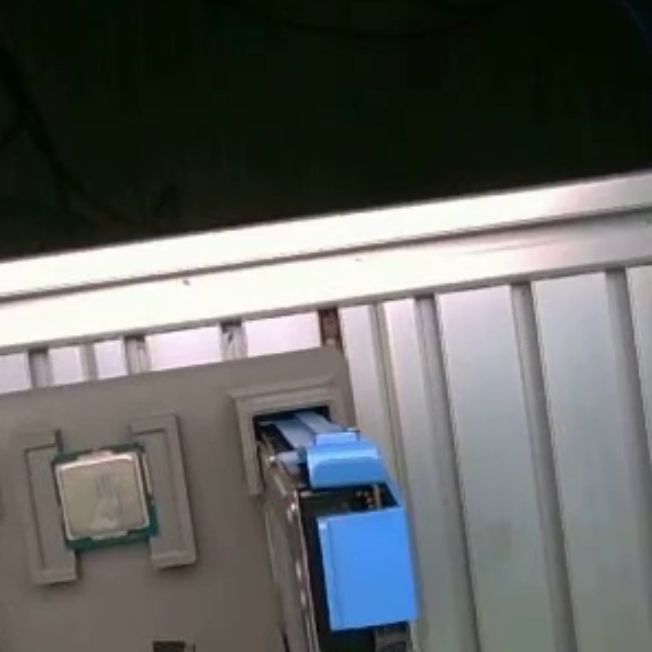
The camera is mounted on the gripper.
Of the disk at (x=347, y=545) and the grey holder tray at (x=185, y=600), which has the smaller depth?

the disk

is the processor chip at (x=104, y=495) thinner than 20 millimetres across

no

